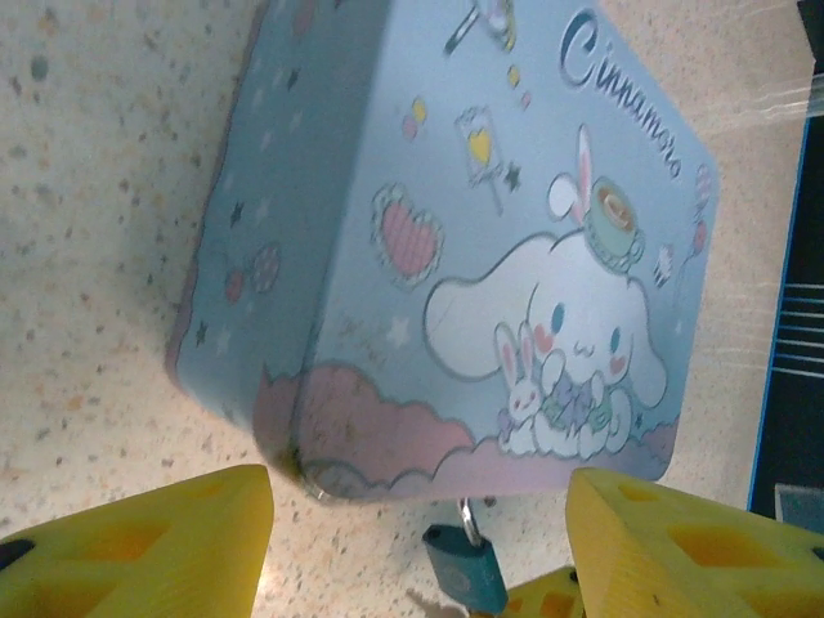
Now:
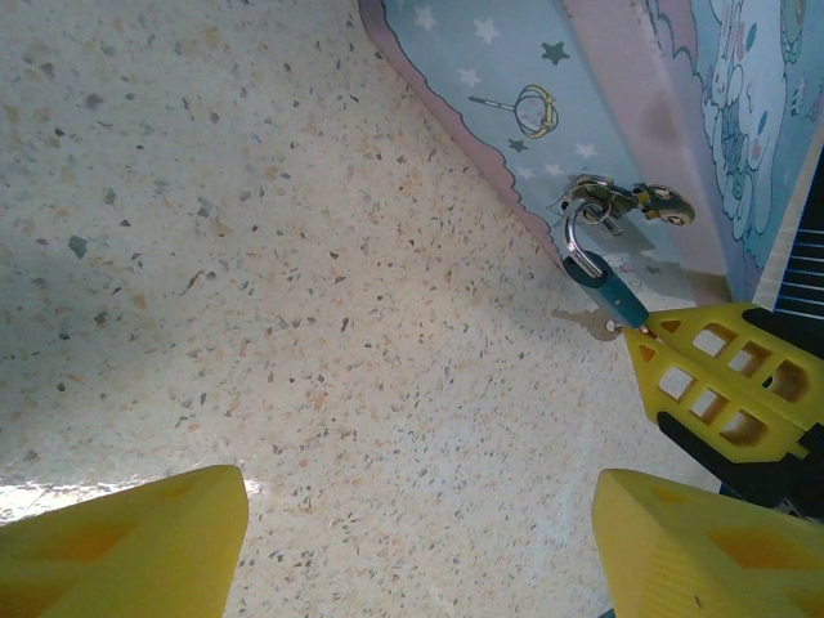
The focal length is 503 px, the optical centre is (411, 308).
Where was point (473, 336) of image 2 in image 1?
hidden
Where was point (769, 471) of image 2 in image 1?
out of view
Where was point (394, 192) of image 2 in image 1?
hidden
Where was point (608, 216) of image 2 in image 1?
moved
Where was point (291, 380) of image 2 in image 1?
hidden
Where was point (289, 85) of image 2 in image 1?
[88, 314]
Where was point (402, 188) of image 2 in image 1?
hidden
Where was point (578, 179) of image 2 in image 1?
moved
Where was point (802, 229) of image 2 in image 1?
[789, 283]
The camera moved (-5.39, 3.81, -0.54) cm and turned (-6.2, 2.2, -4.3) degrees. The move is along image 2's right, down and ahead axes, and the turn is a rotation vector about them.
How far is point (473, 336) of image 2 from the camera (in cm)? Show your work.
Same point in image 1: hidden, so can't triangulate
Depth ≈ 20.1 cm
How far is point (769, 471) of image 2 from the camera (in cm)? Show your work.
Same point in image 1: out of view, so can't triangulate
Depth ≈ 14.2 cm
